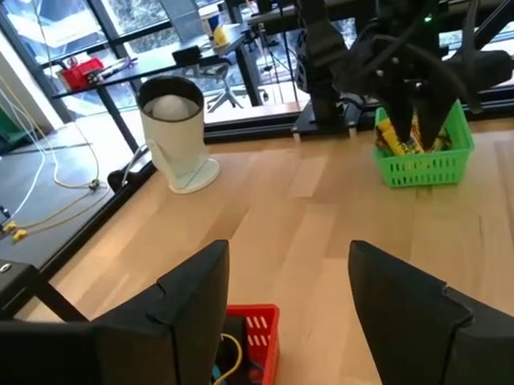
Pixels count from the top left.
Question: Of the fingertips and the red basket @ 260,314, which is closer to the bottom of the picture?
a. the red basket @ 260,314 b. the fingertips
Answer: a.

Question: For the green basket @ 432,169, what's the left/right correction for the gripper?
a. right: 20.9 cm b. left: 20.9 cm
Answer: a.

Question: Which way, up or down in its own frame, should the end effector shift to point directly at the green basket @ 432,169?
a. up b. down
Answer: b.

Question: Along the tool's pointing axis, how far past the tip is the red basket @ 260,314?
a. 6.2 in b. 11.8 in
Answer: a.

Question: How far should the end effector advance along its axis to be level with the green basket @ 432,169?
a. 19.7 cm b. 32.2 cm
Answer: b.

